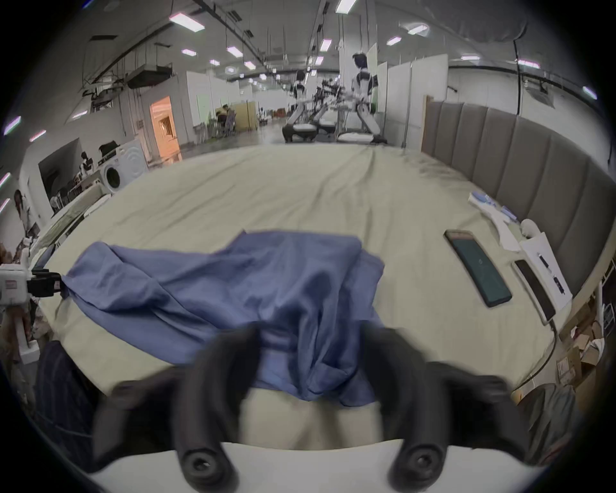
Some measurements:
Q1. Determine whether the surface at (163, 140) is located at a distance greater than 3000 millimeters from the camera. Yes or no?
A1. yes

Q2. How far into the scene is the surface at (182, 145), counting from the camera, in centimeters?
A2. Somewhere near 547.9 centimeters.

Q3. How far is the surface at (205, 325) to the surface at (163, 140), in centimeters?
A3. About 885.2 centimeters, straight-line.

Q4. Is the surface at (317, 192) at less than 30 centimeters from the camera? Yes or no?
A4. no

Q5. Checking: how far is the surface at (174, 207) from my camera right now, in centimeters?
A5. About 38.0 centimeters.

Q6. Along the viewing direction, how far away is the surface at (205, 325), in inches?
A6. Around 7.2 inches.

